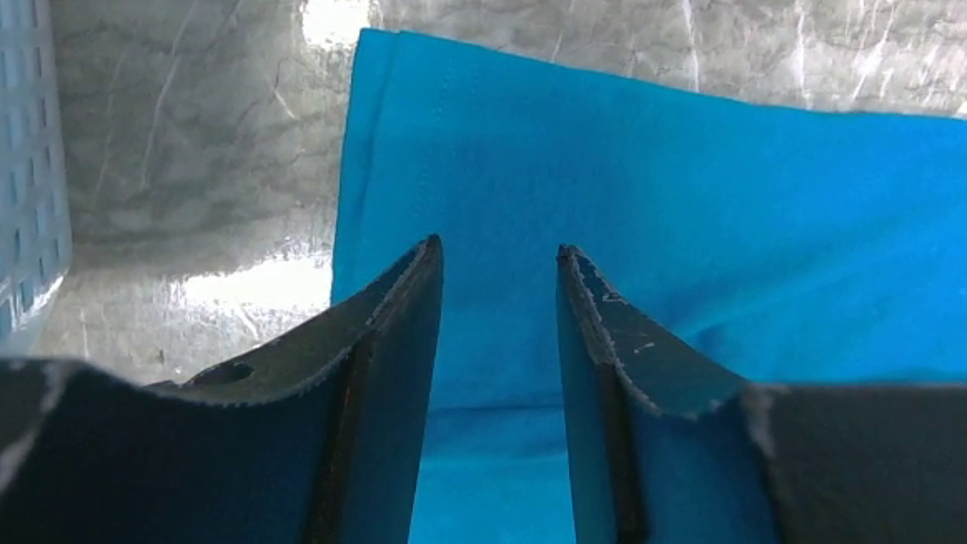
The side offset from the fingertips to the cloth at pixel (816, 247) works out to 0.095 meters right.
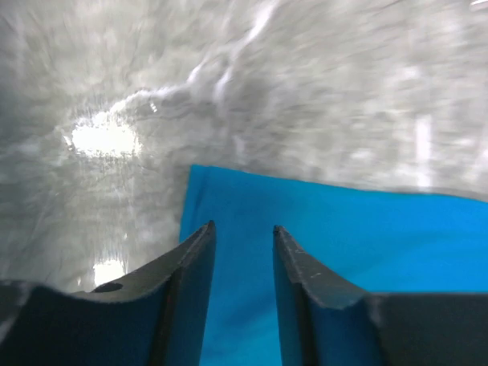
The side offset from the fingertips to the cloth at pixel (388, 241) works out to 0.098 meters right.
